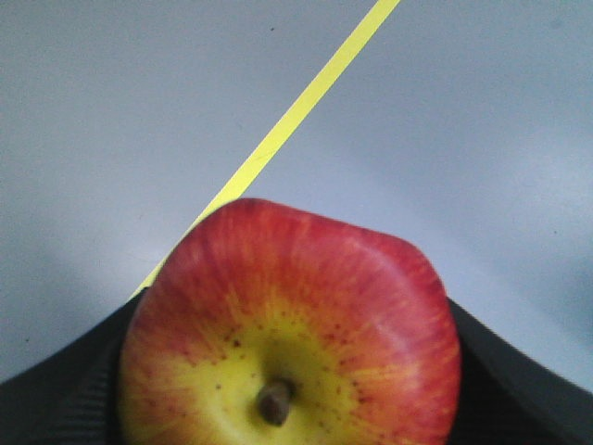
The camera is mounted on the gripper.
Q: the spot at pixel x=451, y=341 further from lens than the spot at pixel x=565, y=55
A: no
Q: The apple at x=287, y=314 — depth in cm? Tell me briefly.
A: Depth: 8.1 centimetres.
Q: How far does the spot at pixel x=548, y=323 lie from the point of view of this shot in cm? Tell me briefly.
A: Maybe 101.0 centimetres.
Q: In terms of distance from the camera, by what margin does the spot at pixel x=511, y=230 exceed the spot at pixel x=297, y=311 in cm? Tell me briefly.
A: The spot at pixel x=511, y=230 sits 101.1 centimetres further back.
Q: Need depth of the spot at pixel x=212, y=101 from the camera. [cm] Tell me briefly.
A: I'd estimate 134.6 centimetres.
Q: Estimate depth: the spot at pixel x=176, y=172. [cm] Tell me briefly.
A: Around 117.2 centimetres.
